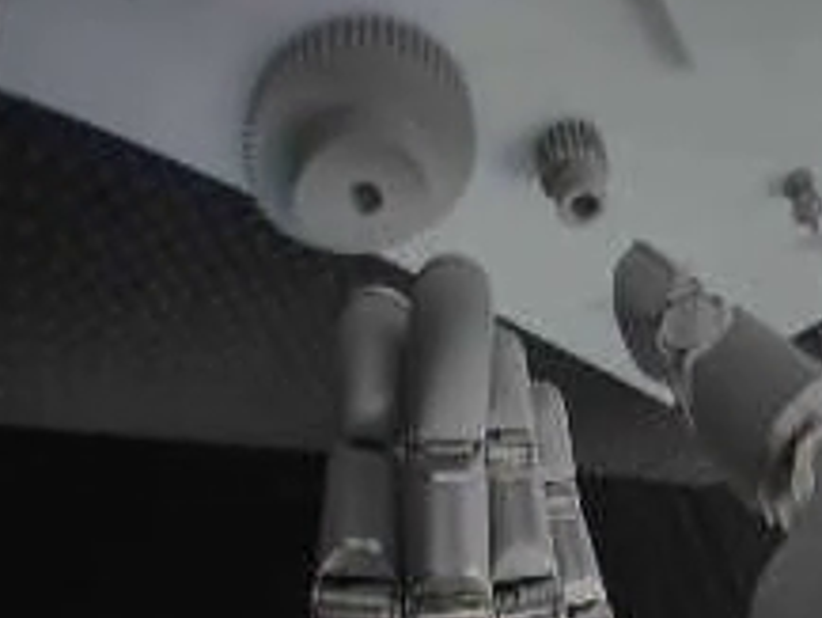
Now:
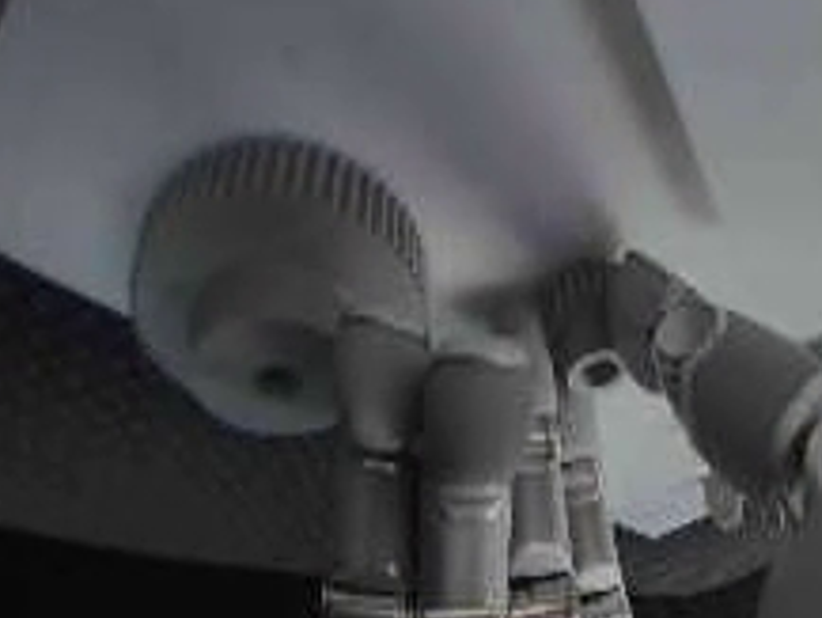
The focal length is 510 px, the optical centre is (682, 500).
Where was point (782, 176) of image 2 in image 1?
[733, 14]
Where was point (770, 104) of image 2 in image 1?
out of view
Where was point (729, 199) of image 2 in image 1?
[693, 35]
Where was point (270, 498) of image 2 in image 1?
[325, 373]
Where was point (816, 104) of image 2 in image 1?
out of view
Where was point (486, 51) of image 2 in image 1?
out of view
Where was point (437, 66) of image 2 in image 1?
out of view
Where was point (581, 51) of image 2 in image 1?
out of view
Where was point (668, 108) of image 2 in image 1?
out of view
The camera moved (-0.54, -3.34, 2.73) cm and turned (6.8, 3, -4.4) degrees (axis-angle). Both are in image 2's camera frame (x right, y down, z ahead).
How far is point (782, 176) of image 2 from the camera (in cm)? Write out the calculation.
In image 1: (733, 14)
Lens distortion: too large to triangulate
Depth ~ 9.1 cm
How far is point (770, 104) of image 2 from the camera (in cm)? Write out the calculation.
In image 1: out of view, so can't triangulate
Depth ~ 7.5 cm
